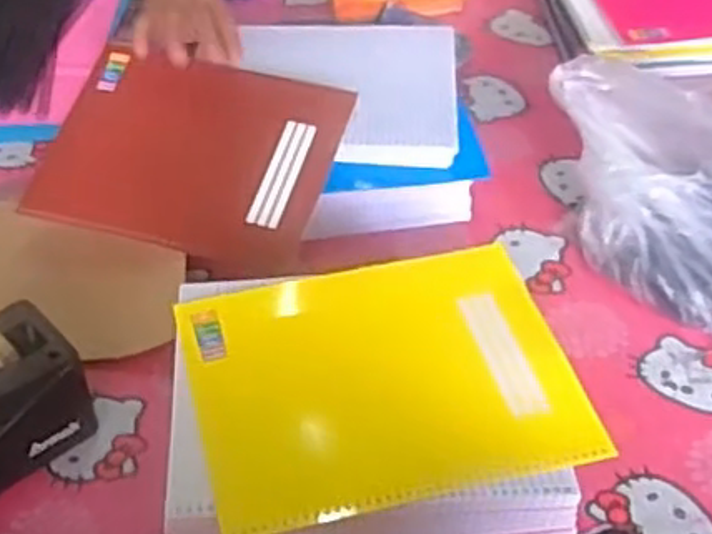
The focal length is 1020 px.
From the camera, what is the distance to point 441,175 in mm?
895

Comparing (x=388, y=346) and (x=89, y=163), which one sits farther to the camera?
(x=89, y=163)

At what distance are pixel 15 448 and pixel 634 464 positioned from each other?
448mm

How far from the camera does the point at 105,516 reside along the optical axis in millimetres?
710

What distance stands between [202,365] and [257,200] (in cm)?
22.0

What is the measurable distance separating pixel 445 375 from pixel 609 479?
6.11 inches

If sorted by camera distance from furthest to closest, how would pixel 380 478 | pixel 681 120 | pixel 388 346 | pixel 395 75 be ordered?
pixel 395 75 → pixel 681 120 → pixel 388 346 → pixel 380 478

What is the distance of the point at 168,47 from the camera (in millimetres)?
891

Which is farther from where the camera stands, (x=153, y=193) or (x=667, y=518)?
(x=153, y=193)

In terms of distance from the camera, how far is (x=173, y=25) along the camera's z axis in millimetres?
887

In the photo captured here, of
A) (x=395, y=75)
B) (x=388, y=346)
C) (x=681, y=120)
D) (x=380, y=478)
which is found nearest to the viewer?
(x=380, y=478)

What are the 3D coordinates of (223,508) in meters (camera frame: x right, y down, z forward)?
(-0.081, 0.147, 0.608)

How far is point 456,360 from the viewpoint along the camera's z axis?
2.281 ft

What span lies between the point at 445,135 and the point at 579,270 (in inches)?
6.51

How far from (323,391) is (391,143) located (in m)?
0.288

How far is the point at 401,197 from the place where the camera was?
88.1 centimetres

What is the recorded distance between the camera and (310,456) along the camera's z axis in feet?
2.113

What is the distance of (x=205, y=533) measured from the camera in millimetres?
604

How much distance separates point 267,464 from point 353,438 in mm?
61

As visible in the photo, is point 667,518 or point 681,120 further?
point 681,120

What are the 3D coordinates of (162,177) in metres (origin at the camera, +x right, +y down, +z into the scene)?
(-0.170, -0.078, 0.880)

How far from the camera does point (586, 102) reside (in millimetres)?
897

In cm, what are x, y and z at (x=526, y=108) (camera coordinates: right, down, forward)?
(17.3, -16.1, 105.7)
